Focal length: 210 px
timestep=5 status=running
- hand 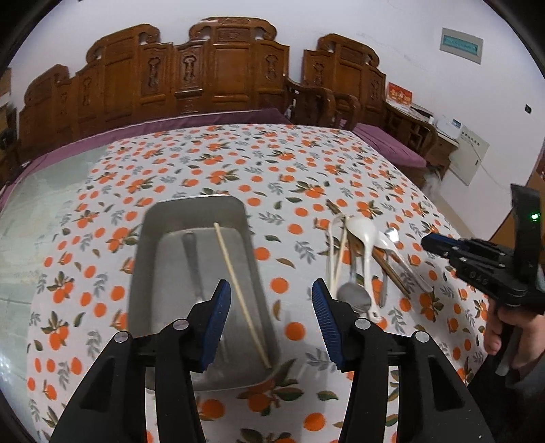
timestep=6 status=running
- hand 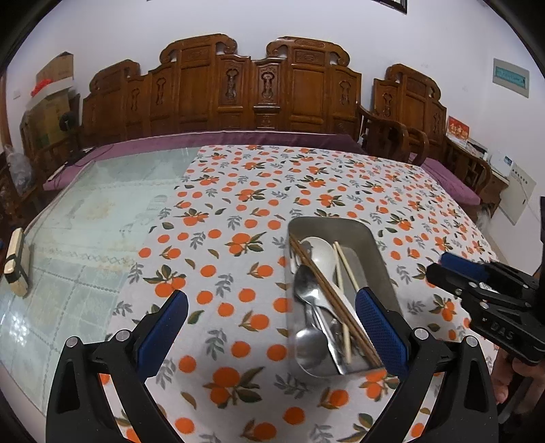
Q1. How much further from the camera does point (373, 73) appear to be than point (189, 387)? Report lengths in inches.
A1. 32.3 inches.

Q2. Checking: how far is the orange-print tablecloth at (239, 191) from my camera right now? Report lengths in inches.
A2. 17.0 inches.

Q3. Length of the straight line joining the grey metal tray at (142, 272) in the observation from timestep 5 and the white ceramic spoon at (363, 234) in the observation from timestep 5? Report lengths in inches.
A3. 11.1 inches.

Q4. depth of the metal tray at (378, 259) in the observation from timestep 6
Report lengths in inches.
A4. 9.8 inches.

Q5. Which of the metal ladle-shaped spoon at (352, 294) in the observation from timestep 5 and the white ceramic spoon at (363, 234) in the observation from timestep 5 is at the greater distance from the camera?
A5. The white ceramic spoon.

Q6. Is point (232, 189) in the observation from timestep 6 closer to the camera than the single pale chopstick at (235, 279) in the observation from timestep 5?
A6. No.

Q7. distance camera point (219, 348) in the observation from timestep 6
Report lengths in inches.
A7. 8.0 inches.

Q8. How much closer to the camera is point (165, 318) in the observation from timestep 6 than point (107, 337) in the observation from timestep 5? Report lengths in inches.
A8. 2.8 inches.

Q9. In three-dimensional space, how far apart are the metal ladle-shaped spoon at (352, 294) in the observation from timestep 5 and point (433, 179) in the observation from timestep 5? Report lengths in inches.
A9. 69.1 inches.

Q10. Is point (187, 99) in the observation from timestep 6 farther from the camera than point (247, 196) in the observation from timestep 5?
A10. Yes.

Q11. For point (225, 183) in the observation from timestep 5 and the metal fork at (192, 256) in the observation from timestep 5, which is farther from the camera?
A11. Point (225, 183) in the observation from timestep 5.

